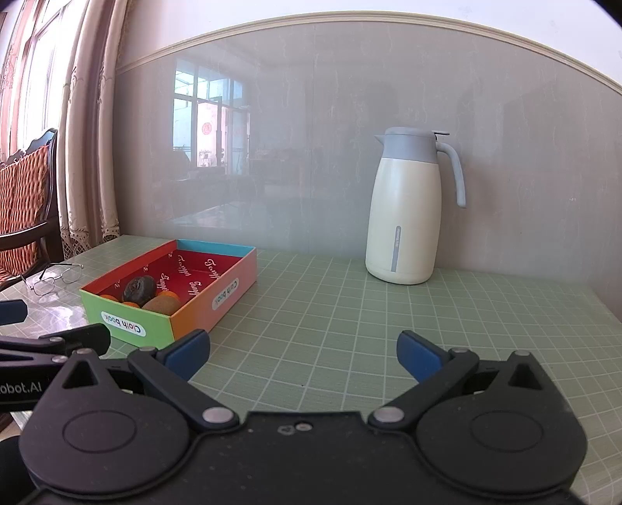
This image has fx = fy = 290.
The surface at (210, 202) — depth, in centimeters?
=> 68.7 cm
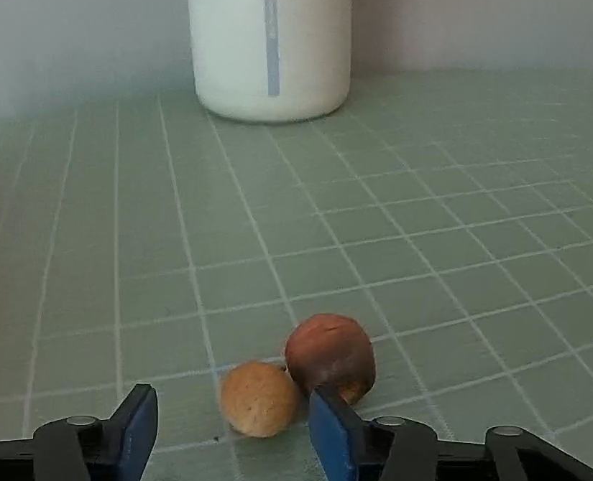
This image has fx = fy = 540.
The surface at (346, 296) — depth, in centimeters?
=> 24.1 cm
